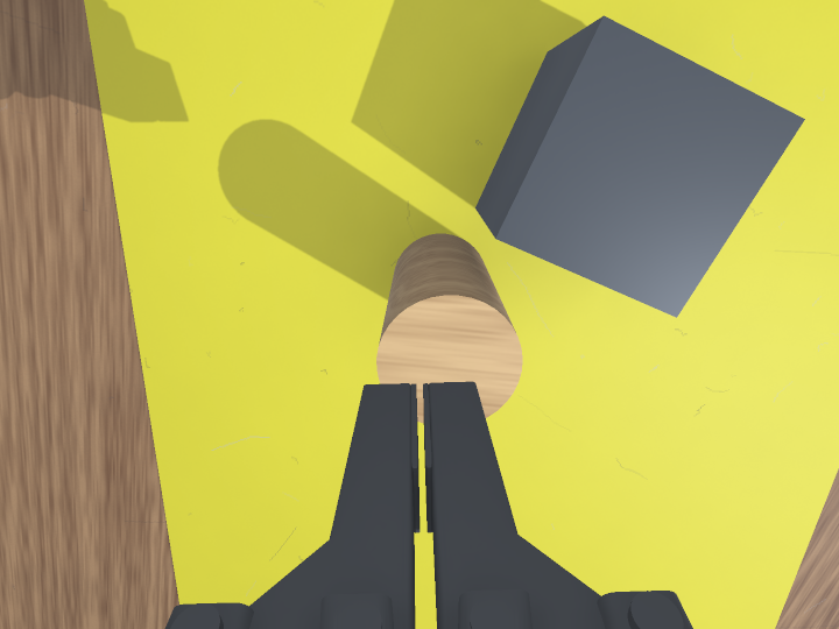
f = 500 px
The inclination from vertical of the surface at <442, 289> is 0°.
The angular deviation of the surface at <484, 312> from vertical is 89°.
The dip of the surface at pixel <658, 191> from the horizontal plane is 0°.
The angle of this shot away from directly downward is 20°.
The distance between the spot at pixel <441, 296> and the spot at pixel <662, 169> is 6.1 cm.
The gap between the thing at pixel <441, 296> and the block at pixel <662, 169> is 1.1 cm.
